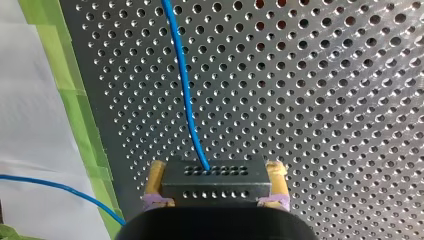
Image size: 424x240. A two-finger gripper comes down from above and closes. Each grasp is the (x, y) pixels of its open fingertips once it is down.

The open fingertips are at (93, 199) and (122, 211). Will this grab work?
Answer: No

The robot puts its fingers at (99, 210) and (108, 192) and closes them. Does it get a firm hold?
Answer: Yes

